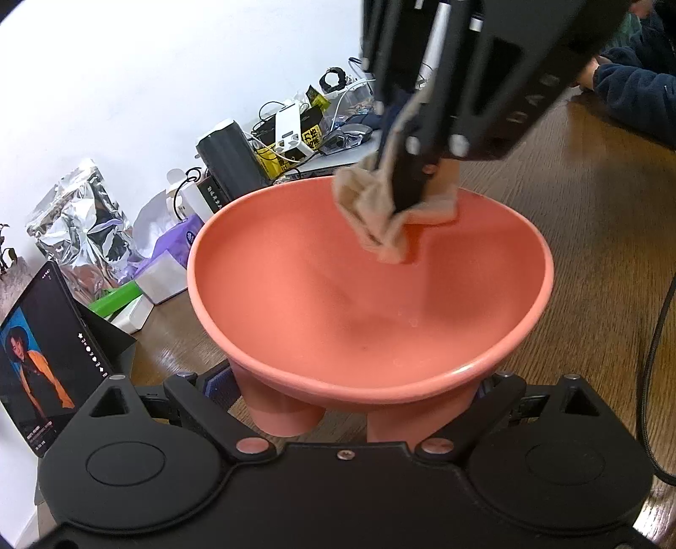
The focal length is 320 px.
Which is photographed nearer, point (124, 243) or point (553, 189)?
point (553, 189)

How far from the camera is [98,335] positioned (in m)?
0.34

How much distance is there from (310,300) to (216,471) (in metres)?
0.12

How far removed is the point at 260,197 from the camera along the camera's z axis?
0.501 ft

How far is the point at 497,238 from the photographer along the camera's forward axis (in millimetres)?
131

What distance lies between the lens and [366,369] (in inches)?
5.69

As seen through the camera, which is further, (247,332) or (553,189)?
(553,189)

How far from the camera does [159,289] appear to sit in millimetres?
447

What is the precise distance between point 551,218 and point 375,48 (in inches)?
8.07

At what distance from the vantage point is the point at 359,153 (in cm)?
52.3

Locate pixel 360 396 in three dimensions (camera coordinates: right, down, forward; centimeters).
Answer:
(0.4, 2.9, 7.5)

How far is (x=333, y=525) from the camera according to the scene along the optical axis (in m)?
0.04

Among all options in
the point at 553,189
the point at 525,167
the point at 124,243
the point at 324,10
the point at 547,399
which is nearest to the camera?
the point at 547,399

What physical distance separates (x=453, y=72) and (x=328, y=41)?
973 mm

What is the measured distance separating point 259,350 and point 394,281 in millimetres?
81

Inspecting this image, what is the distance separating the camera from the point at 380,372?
142 mm

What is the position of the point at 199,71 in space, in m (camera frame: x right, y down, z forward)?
(-0.352, -0.497, 0.578)

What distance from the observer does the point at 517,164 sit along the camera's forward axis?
316 mm

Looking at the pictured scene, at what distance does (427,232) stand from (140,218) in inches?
17.99

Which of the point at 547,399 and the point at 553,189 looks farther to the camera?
the point at 553,189

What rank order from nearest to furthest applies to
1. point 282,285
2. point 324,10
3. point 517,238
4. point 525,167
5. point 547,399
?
point 547,399, point 517,238, point 282,285, point 525,167, point 324,10

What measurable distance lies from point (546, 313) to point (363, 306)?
0.12 meters

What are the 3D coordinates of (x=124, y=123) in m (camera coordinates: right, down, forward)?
(-0.484, -0.338, 0.502)
